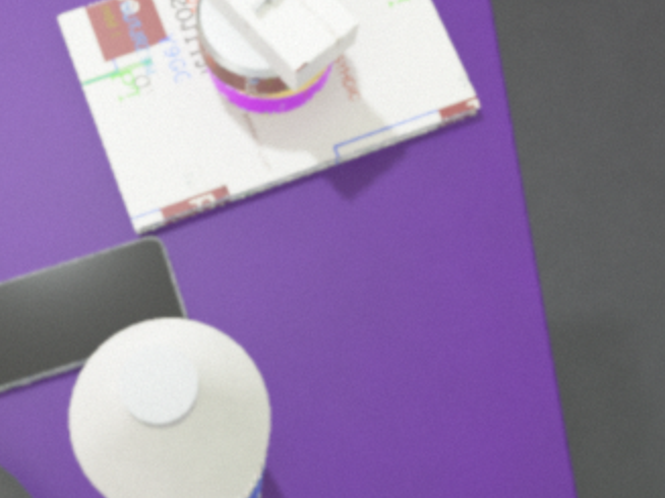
Operator: how far is the bottle near x=173, y=431 from the phone near x=64, y=314 in real life
[mm]
Robot: 315 mm
Operator: Which is the more faraway one, the phone near x=64, y=314 or the bottle near x=173, y=431?
Robot: The phone
Operator: Depth reading at pixel x=64, y=106, in mm?
Robot: 833 mm
Operator: Depth to pixel x=94, y=68, please. [mm]
Robot: 830 mm
